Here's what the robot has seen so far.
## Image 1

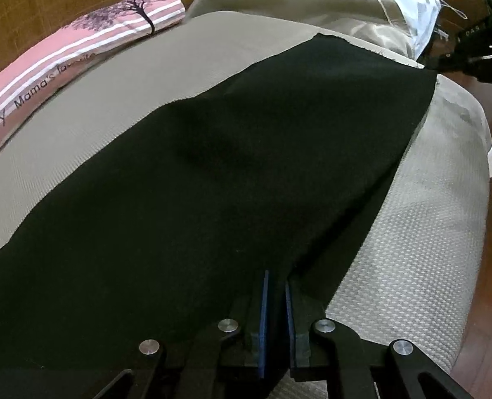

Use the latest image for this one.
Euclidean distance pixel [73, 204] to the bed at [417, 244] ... 24 cm.
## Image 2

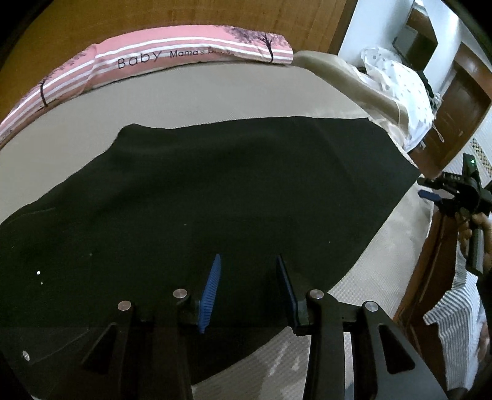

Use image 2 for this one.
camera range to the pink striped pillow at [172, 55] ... 28 cm.
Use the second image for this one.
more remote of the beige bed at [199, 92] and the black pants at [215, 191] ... The beige bed.
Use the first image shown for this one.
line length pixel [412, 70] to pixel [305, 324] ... 35 cm.
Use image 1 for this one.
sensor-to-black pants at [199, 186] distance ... 16 cm.
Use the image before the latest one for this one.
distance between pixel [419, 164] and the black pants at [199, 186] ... 17 cm.
